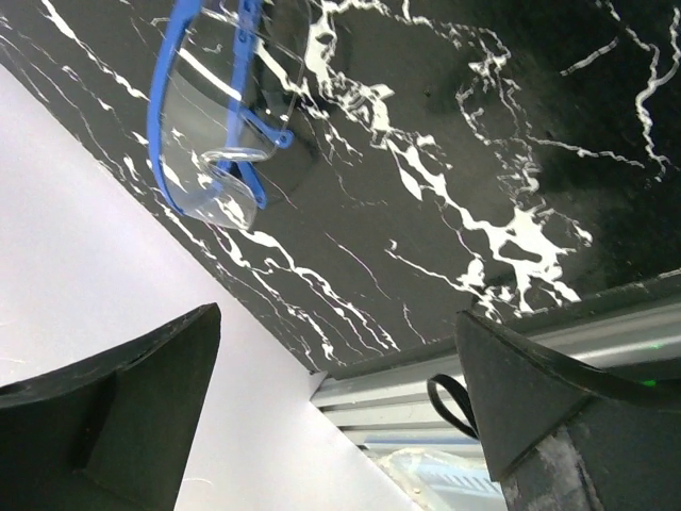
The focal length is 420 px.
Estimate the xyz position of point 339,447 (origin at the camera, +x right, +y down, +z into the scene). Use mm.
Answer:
(-2, 193, 423)

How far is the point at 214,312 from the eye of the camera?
146mm

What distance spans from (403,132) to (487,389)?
106 millimetres

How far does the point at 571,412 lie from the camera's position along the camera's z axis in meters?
0.076

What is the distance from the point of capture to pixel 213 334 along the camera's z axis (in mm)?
143

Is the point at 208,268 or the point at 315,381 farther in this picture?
the point at 315,381

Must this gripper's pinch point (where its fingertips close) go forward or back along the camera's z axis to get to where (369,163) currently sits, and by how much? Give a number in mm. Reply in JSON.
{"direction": "forward", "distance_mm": 42}

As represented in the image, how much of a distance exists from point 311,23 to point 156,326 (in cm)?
29.4

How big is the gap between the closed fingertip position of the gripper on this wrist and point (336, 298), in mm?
129

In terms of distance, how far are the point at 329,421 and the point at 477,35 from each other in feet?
1.259

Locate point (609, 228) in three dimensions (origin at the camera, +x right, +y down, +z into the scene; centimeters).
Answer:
(9.7, -1.1, 15.0)

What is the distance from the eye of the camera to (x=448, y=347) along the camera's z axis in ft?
0.824

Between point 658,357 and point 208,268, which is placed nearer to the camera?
point 658,357

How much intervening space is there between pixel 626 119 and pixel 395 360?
22.0 centimetres

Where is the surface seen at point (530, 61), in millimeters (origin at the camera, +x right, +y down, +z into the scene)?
(60, -63, 130)

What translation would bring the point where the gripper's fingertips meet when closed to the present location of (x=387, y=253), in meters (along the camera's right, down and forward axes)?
(0.026, -0.022, 0.073)

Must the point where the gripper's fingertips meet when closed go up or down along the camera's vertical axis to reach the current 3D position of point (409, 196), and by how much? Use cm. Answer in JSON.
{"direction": "up", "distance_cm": 4.8}

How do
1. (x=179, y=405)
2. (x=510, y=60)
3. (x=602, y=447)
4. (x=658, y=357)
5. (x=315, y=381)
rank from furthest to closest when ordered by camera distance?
(x=315, y=381), (x=658, y=357), (x=510, y=60), (x=179, y=405), (x=602, y=447)

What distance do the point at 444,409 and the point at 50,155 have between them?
38.5 centimetres

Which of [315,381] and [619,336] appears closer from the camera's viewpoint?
[619,336]

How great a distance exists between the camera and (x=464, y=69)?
143 mm

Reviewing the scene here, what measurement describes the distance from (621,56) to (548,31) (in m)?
0.022

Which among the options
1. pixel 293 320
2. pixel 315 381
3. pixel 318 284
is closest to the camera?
pixel 318 284

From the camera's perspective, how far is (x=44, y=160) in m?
0.361

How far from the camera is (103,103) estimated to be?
0.938 ft

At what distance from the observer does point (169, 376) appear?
10.6cm

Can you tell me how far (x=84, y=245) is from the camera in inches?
14.12
